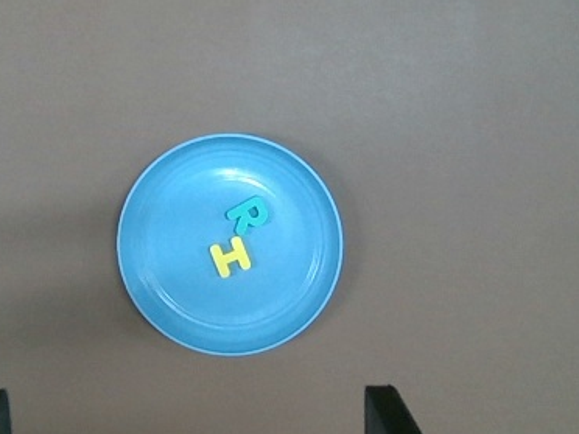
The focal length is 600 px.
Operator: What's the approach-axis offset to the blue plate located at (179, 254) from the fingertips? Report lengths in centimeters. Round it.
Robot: 38
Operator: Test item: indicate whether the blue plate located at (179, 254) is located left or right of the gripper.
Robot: left
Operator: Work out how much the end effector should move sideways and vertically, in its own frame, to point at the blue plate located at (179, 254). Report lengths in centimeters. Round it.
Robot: left: 3 and down: 5
